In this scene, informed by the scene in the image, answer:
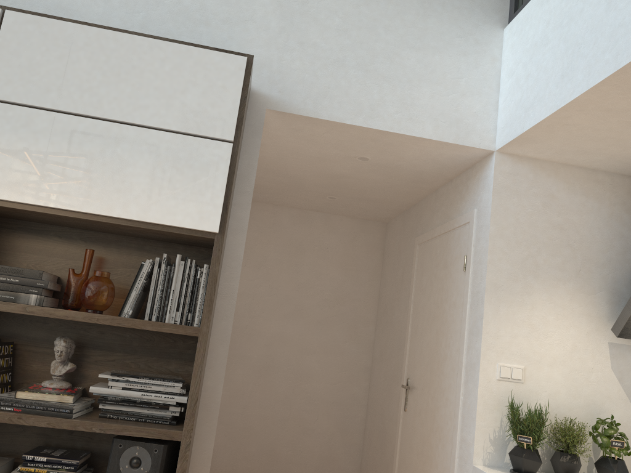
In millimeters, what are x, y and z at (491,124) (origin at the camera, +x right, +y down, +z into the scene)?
(920, -585, 2858)

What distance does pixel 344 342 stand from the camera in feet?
15.0

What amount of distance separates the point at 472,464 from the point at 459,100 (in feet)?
5.92

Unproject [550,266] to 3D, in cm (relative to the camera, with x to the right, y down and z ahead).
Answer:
(119, 16, 278)

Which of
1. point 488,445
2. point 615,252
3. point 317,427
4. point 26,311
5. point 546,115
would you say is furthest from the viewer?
point 317,427

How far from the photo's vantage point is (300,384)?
444 centimetres

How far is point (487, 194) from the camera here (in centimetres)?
285

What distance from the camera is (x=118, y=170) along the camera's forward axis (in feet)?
7.15

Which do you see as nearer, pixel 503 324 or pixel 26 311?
pixel 26 311

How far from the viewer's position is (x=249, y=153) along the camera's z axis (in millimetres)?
2631

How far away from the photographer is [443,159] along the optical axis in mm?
3050

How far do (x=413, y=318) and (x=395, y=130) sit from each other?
1456 mm

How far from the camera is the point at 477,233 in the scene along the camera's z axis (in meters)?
2.89

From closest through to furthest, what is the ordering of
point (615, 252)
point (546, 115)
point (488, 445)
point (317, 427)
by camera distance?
point (546, 115) → point (488, 445) → point (615, 252) → point (317, 427)

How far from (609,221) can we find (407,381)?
5.15ft

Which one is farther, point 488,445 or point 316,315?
point 316,315

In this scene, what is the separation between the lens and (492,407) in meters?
2.61

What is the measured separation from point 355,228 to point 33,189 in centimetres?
299

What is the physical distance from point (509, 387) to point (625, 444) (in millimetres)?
659

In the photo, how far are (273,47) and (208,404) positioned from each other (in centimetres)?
174

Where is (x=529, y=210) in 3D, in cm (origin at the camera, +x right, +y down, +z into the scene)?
(110, -13, 281)

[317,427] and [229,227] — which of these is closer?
[229,227]

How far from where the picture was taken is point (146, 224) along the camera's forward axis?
7.15 feet
